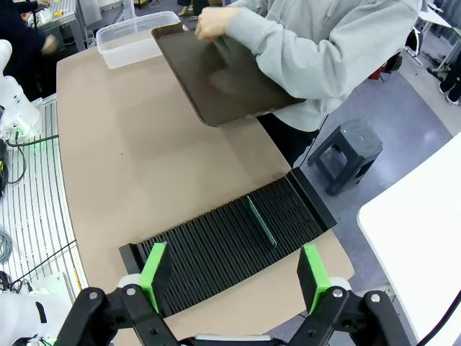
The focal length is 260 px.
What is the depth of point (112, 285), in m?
0.52
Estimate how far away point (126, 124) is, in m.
0.73
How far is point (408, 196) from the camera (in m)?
0.70
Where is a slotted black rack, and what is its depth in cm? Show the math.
Position in the image: (220, 248)
Endpoints: (214, 209), (246, 278)
Span in the image = √((246 - 214)² + (278 - 209)²) = 76 px
True span ≈ 17.7 cm
Distance = focal length × true span / span in the image = 260 × 17.7 / 76 = 60.6 cm
